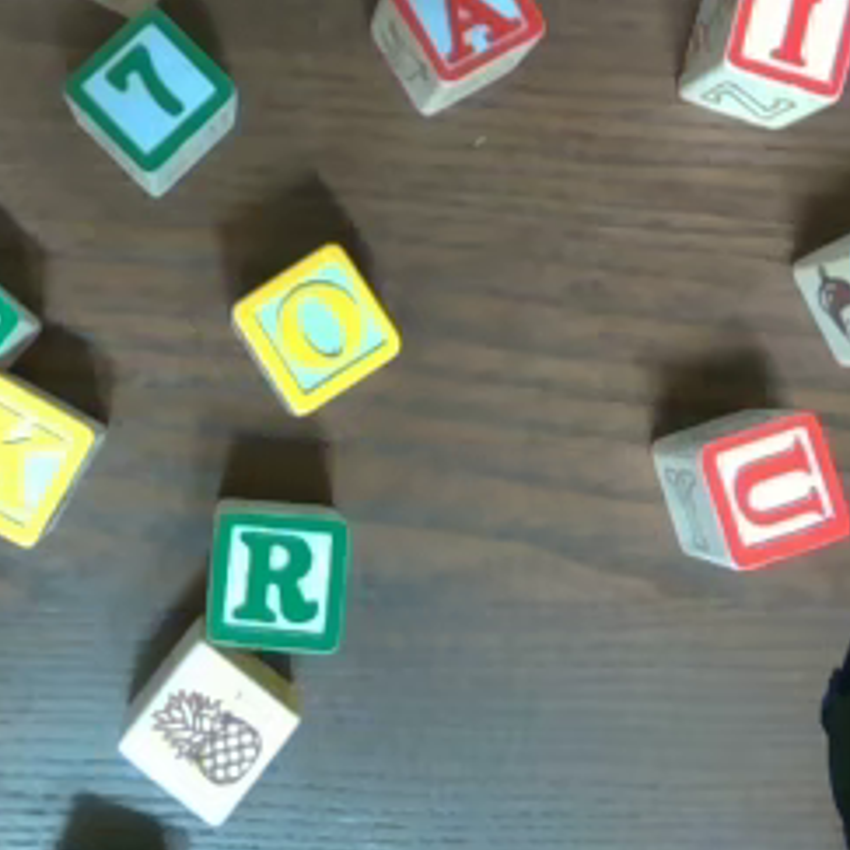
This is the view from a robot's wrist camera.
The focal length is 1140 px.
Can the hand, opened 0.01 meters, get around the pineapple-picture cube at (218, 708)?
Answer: no
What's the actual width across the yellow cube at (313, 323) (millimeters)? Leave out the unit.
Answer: 30
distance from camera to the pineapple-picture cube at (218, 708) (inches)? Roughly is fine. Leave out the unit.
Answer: 10
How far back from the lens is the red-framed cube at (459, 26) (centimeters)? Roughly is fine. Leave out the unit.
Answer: 27
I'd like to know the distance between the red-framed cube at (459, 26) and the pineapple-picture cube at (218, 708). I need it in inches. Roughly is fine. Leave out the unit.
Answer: 6
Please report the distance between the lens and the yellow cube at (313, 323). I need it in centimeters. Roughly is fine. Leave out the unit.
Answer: 26
